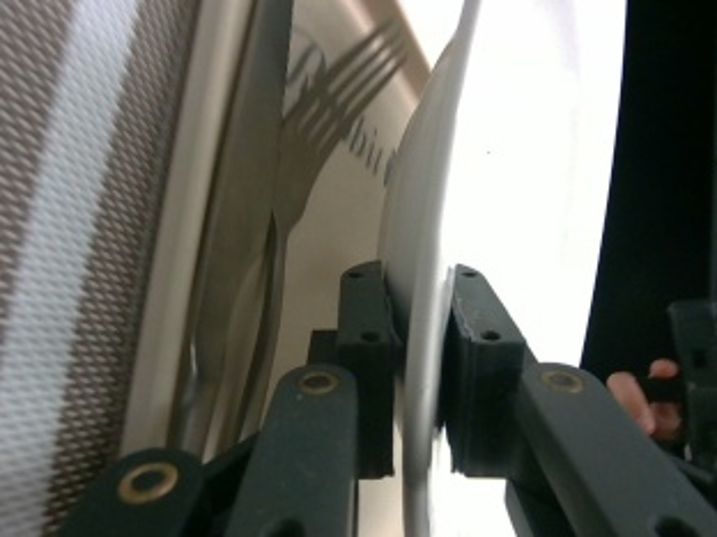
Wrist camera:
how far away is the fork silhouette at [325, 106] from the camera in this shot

159 mm

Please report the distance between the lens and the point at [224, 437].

120 mm

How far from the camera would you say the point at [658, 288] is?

963 mm

